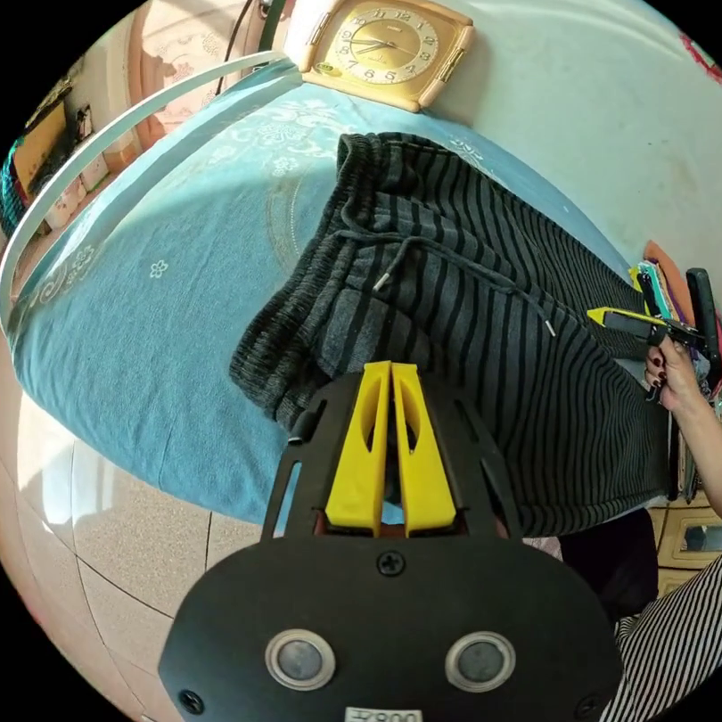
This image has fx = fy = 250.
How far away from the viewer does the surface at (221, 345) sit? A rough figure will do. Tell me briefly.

Depth: 28cm.

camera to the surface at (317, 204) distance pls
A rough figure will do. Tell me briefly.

About 38cm from the camera.

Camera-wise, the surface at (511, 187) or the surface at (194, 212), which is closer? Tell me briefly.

The surface at (194, 212) sits closer.

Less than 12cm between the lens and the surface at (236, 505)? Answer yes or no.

no

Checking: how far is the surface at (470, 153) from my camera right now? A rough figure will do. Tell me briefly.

I'd estimate 59cm.

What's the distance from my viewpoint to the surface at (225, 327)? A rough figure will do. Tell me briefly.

About 29cm from the camera.

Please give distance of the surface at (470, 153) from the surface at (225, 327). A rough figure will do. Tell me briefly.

Estimated: 85cm.

